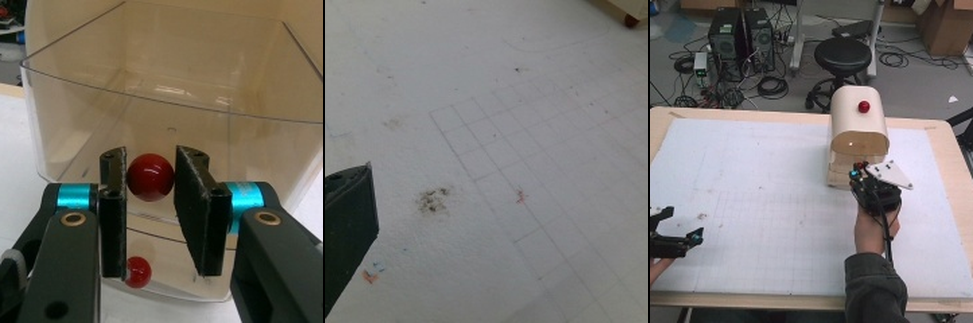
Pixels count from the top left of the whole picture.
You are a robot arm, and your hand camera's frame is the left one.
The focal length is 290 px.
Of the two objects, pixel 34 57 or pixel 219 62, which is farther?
pixel 219 62

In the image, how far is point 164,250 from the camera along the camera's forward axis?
6.59 inches

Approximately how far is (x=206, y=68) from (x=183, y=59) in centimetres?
2.5

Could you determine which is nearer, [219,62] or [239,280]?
[239,280]

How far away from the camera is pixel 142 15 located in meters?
0.278

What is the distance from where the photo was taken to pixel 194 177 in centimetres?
9.1

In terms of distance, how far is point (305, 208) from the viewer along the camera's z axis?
1.025 feet

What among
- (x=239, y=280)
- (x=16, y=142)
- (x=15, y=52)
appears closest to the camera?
(x=239, y=280)

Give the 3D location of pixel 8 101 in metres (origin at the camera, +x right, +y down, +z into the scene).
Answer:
(-0.224, -0.088, 0.403)

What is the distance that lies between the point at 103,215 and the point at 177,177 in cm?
4.8

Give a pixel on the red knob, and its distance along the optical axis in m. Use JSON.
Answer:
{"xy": [149, 177], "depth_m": 0.114}

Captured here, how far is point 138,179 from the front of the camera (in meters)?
0.116

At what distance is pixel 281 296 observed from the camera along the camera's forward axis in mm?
55

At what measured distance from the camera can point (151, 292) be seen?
8.33 inches

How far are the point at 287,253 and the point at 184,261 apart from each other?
124mm

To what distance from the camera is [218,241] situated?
0.082 metres

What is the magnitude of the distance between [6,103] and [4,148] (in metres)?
0.116

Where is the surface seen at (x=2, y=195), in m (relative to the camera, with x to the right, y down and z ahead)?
(-0.151, 0.033, 0.260)
